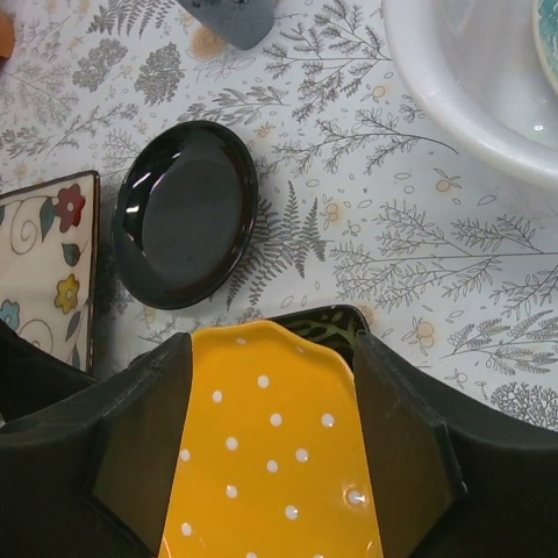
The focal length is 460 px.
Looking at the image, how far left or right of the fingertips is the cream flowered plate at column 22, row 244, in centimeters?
left 24.3 centimeters

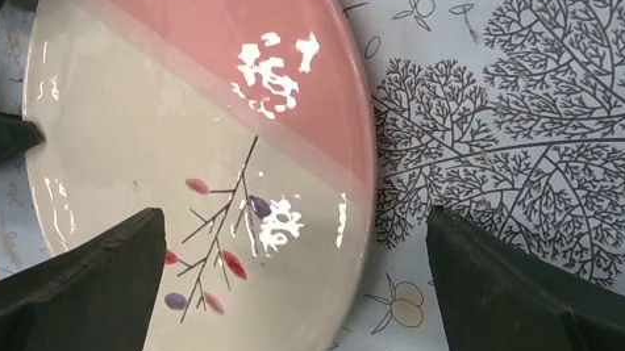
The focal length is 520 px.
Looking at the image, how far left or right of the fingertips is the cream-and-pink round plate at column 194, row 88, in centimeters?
left 4.0 centimeters

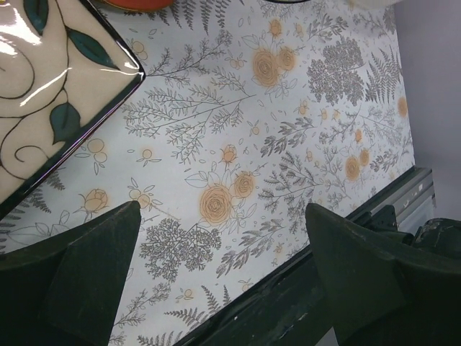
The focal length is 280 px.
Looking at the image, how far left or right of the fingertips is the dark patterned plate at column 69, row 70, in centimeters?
left 10.4 centimeters

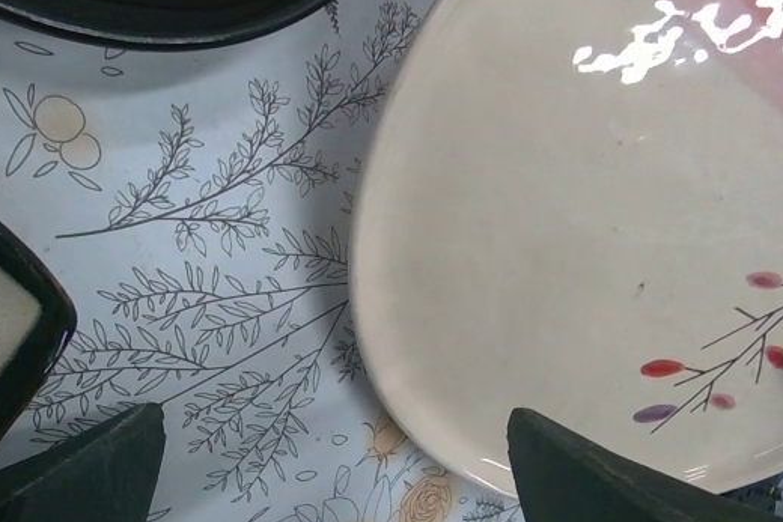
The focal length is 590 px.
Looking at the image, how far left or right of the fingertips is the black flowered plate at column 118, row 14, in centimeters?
left 3.7 centimeters

